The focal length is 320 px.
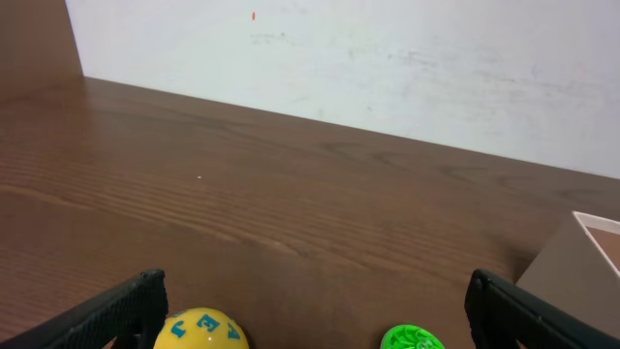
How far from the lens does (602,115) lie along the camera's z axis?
52.9 cm

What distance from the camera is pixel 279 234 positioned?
341mm

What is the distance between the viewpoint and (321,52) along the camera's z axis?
53.8 centimetres

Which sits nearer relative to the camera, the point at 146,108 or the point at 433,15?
the point at 433,15

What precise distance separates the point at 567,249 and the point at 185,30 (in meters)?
0.618

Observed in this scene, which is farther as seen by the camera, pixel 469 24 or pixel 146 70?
pixel 146 70

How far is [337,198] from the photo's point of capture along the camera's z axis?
411 mm

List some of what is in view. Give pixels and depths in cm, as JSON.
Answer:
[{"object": "white wall", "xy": [388, 67], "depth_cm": 53.5}]

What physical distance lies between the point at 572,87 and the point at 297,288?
0.552m

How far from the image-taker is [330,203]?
0.401 meters

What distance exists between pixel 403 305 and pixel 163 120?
456mm

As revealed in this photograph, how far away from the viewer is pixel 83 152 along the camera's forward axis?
1.356ft

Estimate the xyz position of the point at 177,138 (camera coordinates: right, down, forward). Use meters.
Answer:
(-0.206, -0.057, 0.482)

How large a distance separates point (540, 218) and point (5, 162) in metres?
0.700

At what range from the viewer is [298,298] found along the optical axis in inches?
11.00

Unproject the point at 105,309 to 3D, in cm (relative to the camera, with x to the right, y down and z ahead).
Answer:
(-4.6, 3.0, 7.0)

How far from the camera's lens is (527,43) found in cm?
48.7

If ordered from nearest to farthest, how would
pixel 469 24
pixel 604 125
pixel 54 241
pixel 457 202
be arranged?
1. pixel 54 241
2. pixel 457 202
3. pixel 469 24
4. pixel 604 125
